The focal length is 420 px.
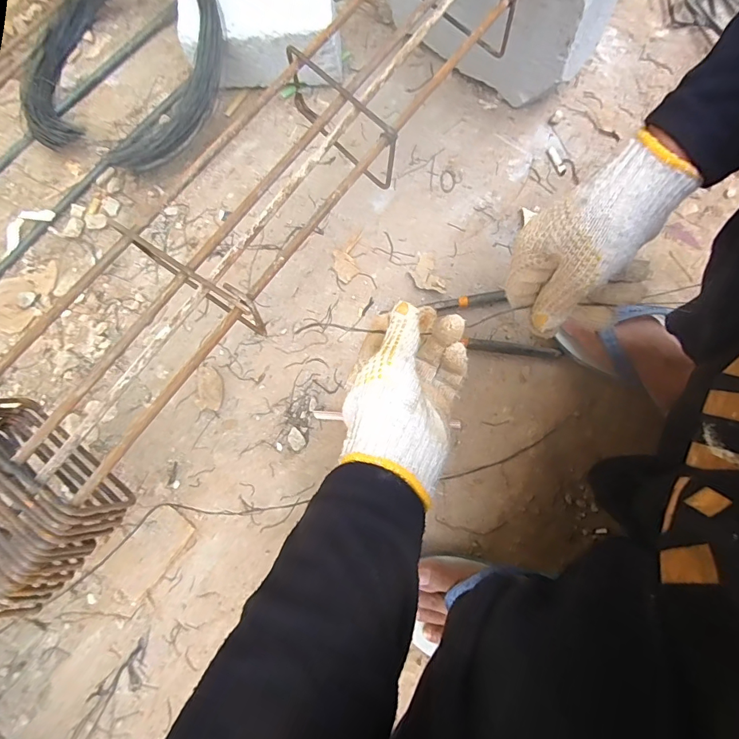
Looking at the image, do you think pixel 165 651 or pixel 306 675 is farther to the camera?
pixel 165 651

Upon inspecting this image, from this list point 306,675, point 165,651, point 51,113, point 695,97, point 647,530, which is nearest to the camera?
point 306,675

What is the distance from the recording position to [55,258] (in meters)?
0.562

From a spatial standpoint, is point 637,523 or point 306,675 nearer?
point 306,675

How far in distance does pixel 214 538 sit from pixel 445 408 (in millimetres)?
335

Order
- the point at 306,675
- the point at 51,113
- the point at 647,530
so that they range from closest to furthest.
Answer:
the point at 306,675
the point at 647,530
the point at 51,113

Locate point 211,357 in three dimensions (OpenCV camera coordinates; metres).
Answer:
(-0.196, -0.016, 0.528)

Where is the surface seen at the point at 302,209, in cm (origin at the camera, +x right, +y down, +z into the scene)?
(-9.1, -22.1, 57.1)

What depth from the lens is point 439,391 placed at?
320 millimetres

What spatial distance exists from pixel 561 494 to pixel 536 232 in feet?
1.098

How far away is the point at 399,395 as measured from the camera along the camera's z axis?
25.9cm

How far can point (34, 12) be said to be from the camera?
2.074 feet

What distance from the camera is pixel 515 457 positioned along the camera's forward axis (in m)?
0.496

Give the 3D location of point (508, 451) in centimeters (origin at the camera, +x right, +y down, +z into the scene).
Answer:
(16.5, 9.5, 49.8)

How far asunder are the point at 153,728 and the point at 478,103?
85.0cm

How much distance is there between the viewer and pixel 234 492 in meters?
0.503

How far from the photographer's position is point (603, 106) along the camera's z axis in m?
0.566

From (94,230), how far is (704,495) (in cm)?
69.3

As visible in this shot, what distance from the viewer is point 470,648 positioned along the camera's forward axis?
0.206 metres

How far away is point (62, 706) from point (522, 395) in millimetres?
601

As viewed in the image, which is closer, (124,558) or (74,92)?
(124,558)

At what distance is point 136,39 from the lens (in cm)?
60.4

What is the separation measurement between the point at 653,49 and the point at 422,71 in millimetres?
333
